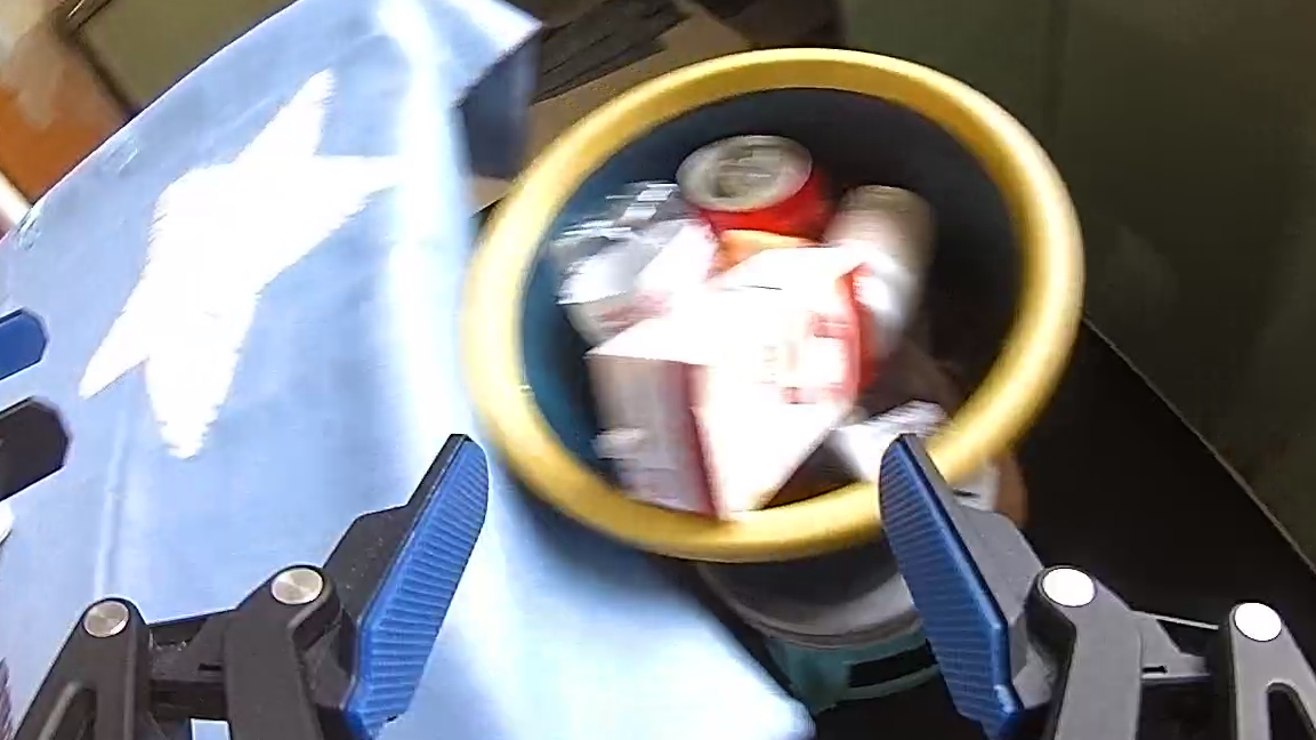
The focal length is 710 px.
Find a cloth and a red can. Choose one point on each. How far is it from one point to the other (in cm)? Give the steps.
Cloth: at (241, 283), depth ~ 26.1 cm
Red can: at (755, 181), depth ~ 31.8 cm
Difference across the image ~ 22.8 cm
Depth difference = 31.8 - 26.1 = 5.7 cm
Straight-line distance = sqrt(difference across the image**2 + depth difference**2) = sqrt(22.8**2 + 5.7**2) = 23.5 cm
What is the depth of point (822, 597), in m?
0.392
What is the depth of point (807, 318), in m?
0.202
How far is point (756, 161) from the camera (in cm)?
32.6
